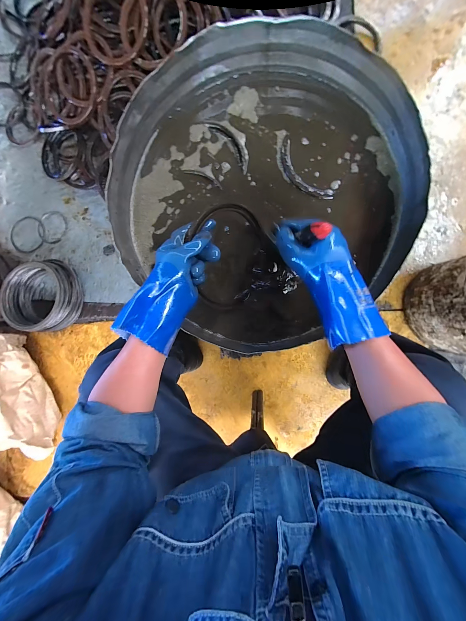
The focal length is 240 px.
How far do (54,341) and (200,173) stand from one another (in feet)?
2.576

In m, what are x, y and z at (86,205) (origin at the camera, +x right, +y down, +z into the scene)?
(-0.516, -0.370, 0.850)

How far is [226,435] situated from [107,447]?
23.72 inches

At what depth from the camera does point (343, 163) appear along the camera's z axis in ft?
1.571

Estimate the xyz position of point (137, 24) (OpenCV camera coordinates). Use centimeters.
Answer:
(-26.6, -79.5, 66.9)

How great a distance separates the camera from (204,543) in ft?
0.723

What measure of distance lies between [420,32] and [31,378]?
1.681 m

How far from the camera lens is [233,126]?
1.656 feet

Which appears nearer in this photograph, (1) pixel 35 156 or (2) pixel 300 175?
(2) pixel 300 175

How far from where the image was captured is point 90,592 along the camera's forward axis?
0.169 m

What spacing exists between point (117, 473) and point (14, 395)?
74.3 cm

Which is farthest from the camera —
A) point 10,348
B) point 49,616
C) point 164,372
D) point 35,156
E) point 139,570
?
point 35,156

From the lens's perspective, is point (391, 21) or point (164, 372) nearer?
point (164, 372)

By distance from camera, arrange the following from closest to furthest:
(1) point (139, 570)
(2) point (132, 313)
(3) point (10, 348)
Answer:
(1) point (139, 570), (2) point (132, 313), (3) point (10, 348)

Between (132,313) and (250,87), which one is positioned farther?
(250,87)

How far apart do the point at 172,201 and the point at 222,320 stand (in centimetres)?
27.8

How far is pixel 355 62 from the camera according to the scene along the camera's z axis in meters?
0.434

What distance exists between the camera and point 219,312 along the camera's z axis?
539 millimetres

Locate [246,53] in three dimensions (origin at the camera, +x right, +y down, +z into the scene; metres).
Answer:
(0.026, -0.507, 0.475)

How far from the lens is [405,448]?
0.265 metres

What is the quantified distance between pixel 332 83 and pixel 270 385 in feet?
2.522

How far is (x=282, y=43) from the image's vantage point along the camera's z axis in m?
0.461

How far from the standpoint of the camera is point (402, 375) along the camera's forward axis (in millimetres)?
295
